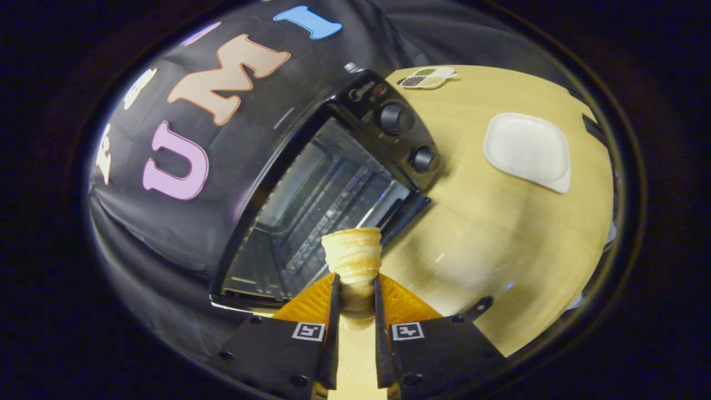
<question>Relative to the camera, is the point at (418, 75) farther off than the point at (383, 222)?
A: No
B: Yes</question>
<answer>B</answer>
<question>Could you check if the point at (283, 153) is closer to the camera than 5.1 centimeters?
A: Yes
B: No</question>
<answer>B</answer>
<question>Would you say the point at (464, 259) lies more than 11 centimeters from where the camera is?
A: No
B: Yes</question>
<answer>B</answer>
